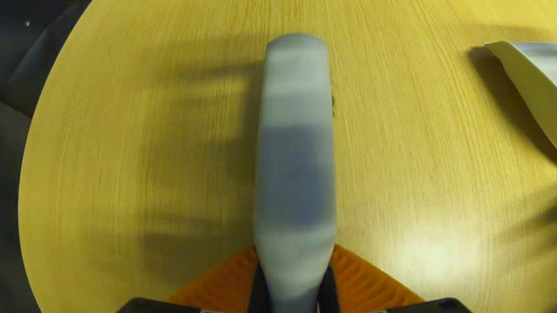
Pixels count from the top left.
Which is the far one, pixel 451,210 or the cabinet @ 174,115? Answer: This photo doesn't show any cabinet.
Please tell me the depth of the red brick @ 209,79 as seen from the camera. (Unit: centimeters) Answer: I'd need a view that shows the red brick, and this one doesn't.
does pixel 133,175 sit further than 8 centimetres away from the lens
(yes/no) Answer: Yes.
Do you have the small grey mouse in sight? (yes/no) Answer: No.
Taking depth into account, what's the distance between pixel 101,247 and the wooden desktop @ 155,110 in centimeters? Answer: Approximately 14.3 centimetres.
